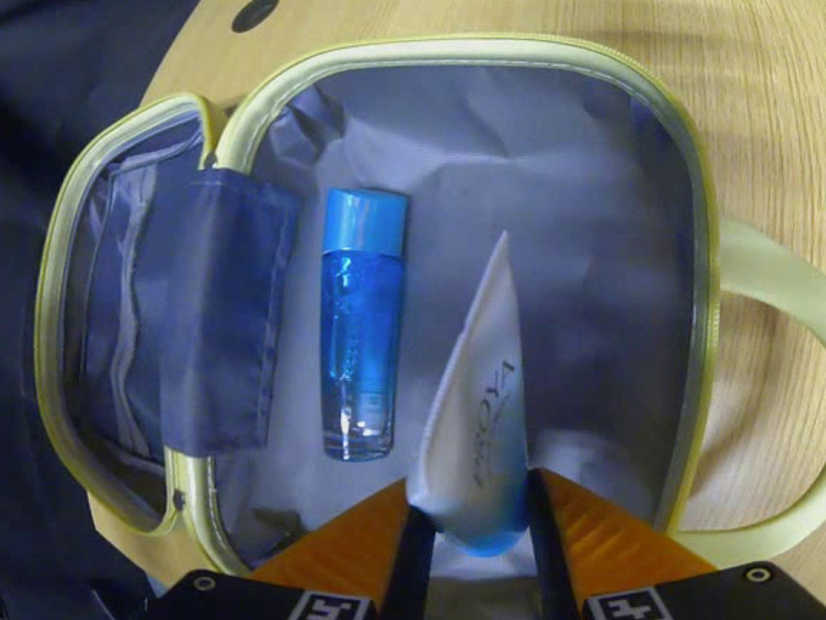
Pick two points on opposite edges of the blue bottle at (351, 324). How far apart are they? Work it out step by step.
Real span ≈ 3.6 cm
Edge pixels: (321, 323), (399, 327)
Apparent span = √((399 − 321)² + (327 − 323)²) = 78 px
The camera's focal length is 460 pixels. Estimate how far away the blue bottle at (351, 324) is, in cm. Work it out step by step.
Distance from the camera = focal length × real span ÷ apparent span = 460 × 3.6 ÷ 78 = 21.2 cm
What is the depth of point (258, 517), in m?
0.207
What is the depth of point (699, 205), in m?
0.130
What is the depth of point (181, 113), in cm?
22.3
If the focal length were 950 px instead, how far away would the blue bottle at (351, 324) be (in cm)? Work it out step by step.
Distance from the camera = focal length × real span ÷ apparent span = 950 × 3.6 ÷ 78 = 43.8 cm
